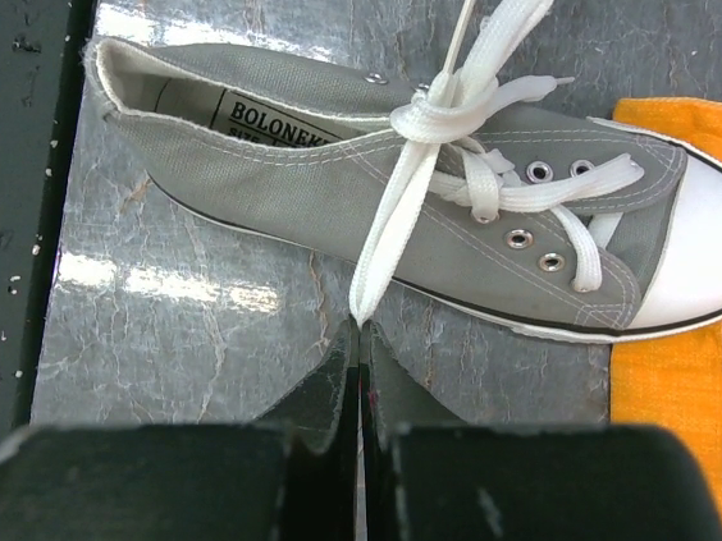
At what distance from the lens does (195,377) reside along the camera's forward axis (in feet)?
0.715

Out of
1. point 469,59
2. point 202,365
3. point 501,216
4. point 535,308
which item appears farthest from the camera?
point 202,365

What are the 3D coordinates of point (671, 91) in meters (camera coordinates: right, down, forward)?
(0.140, -0.081, 0.221)

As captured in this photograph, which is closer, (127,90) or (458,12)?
(127,90)

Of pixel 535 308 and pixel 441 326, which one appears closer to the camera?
pixel 535 308

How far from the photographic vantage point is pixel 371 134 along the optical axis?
15.3 cm

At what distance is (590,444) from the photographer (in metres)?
0.033

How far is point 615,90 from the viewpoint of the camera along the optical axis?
21.9 centimetres

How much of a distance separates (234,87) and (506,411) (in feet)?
0.589

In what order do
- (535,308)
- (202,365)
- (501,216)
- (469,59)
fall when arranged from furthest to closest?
1. (202,365)
2. (535,308)
3. (501,216)
4. (469,59)

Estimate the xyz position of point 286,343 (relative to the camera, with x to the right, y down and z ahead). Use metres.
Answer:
(-0.033, 0.032, 0.220)

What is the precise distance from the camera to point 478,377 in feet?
0.750

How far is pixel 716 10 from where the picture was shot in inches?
8.59

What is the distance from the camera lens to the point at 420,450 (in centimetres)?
3.4

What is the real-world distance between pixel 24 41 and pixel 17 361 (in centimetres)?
13.0

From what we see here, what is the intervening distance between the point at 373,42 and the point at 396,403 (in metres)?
0.169

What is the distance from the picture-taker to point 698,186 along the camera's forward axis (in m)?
0.181

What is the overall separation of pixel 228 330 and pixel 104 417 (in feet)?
0.216

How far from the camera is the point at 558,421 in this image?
0.234 meters

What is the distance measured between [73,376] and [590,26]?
0.270 metres

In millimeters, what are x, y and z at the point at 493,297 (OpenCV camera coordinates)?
(51, 10, 191)

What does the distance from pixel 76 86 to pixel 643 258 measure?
232 millimetres
